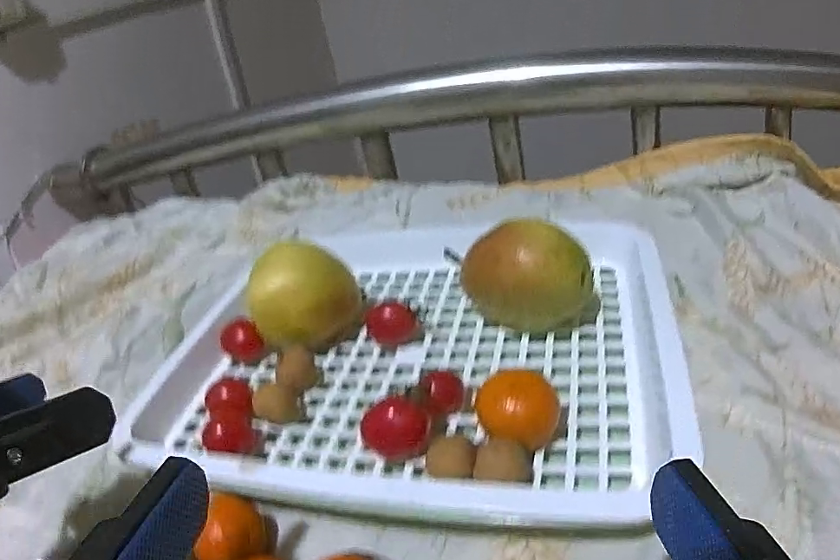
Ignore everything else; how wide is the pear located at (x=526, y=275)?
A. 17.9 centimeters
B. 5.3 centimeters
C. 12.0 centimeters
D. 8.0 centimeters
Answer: D.
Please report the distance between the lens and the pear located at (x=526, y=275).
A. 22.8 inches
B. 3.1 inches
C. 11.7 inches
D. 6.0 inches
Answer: C.
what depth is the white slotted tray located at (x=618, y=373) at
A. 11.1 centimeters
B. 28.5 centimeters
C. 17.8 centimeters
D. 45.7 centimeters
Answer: B.
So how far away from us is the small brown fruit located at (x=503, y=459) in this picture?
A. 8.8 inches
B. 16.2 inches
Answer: A.
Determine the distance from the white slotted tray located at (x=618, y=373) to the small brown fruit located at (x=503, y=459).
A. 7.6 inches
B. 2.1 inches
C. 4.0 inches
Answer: C.
